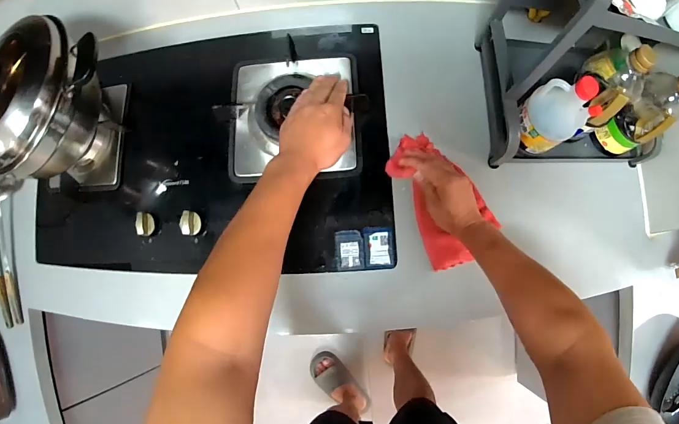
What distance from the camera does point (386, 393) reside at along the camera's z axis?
124.3cm

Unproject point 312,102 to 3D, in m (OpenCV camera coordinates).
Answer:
(-0.038, -0.147, 0.496)

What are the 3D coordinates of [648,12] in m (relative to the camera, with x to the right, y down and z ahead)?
(0.348, -0.218, 0.272)

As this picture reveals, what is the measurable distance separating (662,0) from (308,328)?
28.83 inches

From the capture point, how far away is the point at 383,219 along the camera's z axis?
0.59 m

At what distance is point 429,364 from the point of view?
1.33 m

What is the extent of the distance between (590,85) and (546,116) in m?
0.09

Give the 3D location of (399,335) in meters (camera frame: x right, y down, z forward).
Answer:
(0.197, 0.425, 1.234)

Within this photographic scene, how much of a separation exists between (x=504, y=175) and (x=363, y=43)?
0.34 m

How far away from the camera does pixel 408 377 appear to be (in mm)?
1026

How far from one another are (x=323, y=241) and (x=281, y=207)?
209 millimetres

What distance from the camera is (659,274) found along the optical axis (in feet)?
1.80

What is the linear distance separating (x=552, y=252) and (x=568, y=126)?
0.783 feet

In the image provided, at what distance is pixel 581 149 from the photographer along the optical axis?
1.932ft

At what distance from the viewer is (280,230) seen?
1.273ft

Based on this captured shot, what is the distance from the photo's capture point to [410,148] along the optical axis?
58.0 cm

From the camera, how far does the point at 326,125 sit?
0.46m

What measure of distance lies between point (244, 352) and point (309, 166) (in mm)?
228
